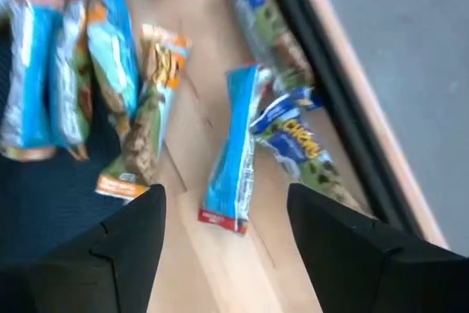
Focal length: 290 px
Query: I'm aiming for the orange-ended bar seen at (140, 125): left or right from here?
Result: left
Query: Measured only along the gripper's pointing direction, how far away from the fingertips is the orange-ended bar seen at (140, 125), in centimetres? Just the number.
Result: 10.5
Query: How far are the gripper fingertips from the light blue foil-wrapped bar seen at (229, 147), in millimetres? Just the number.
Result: 97
